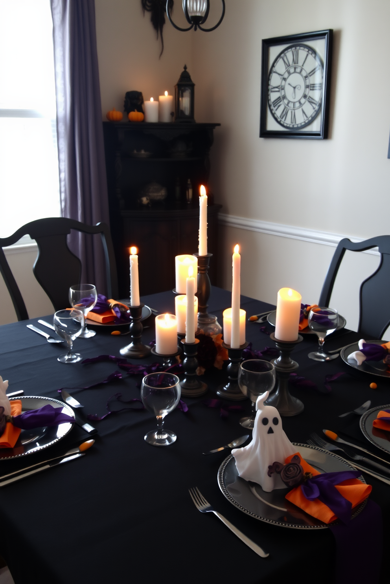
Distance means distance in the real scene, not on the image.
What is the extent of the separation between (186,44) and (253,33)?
0.65m

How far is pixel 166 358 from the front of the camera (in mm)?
1340

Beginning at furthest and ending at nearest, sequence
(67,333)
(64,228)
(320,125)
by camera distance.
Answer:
(320,125) > (64,228) > (67,333)

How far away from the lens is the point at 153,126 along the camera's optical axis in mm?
3262

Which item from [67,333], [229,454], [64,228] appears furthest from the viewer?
[64,228]

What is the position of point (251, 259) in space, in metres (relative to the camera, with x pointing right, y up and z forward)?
(0.39, 0.22, 3.50)

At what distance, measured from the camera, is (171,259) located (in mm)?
3424

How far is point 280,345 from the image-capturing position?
3.85ft

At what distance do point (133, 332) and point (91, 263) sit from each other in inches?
73.6

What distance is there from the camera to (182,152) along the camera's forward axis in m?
3.49

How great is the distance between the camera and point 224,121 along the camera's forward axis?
3545 mm

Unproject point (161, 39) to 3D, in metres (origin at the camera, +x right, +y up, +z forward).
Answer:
(-0.23, 1.72, 3.48)

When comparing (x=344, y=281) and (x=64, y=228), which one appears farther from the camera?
(x=344, y=281)

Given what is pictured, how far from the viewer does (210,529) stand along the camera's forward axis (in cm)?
85

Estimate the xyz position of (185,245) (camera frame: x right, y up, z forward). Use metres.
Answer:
(-0.06, 0.32, 3.46)

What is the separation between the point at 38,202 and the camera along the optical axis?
10.6 ft

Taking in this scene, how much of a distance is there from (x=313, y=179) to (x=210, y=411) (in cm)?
211

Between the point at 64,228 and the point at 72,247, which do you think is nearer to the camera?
the point at 64,228

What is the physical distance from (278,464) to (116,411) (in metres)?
0.45

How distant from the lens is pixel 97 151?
10.4 ft

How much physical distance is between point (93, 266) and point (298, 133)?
4.95 ft

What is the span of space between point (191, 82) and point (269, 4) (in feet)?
2.16

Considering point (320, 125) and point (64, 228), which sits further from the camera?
point (320, 125)
